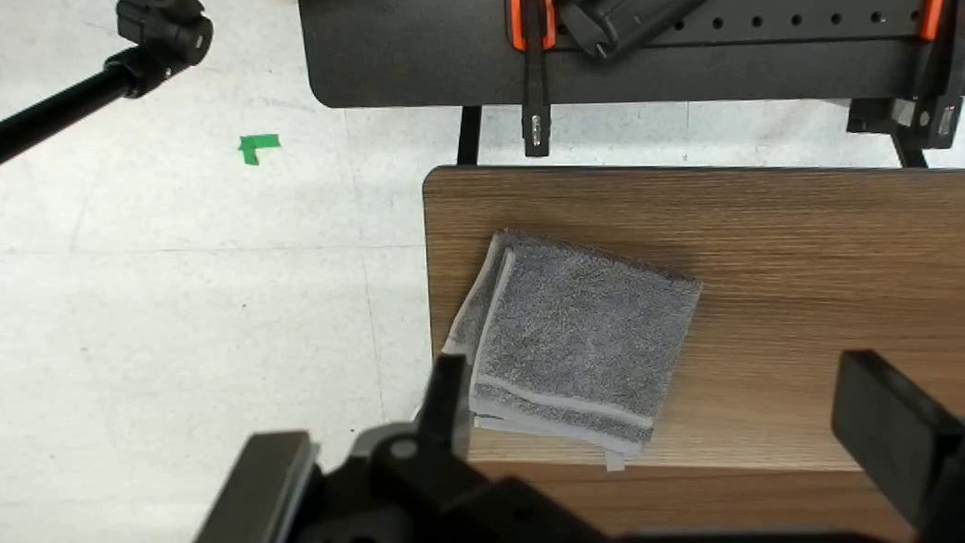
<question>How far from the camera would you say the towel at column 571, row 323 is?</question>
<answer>About 55.2 centimeters from the camera.</answer>
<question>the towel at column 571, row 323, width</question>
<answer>About 18.5 centimeters across.</answer>
